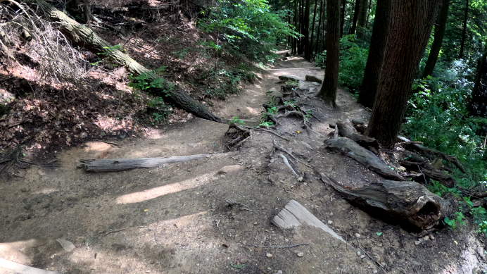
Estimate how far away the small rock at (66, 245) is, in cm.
326.6
